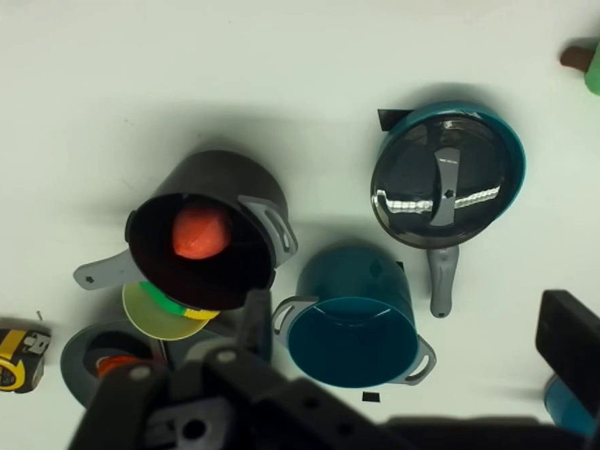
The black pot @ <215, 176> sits 0.36 m from the camera.
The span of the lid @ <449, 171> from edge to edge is 0.12 m.
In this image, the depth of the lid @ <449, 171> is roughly 0.38 m.
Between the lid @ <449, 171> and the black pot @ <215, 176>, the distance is 0.18 m.
